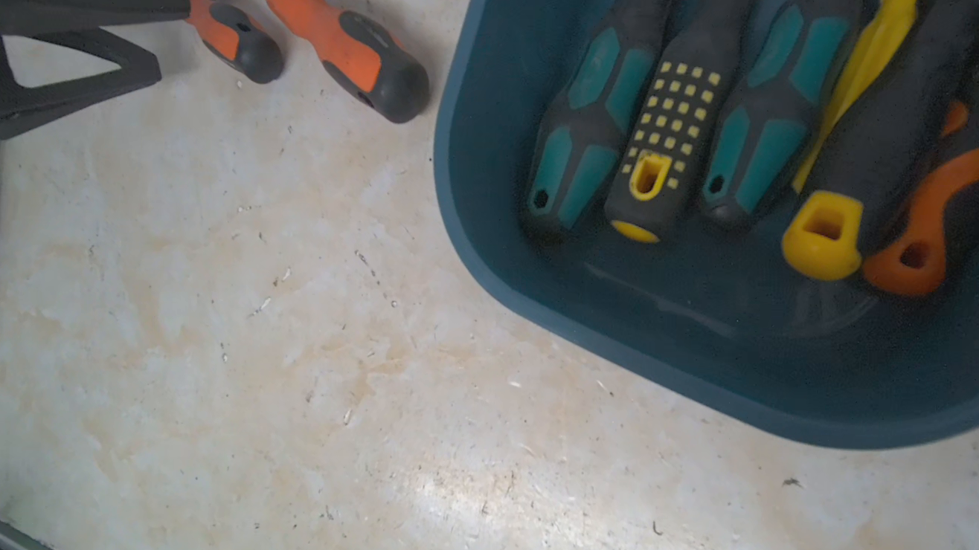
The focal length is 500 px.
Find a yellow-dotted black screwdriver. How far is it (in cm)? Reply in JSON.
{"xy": [663, 163], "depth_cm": 16.5}
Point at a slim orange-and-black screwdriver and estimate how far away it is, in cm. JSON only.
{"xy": [960, 191], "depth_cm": 13.8}
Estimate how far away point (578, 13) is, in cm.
18.7
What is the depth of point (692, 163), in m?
0.165
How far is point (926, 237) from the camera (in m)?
0.141
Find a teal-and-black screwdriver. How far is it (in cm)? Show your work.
Location: (771, 111)
Edge pixels: (776, 15), (848, 49)
Apparent span = sqrt((848 - 776)^2 + (49 - 15)^2) = 80 px
Real span ≈ 2.3 cm
Depth = focal length * real span / apparent span = 500 * 2.3 / 80 = 14.4 cm
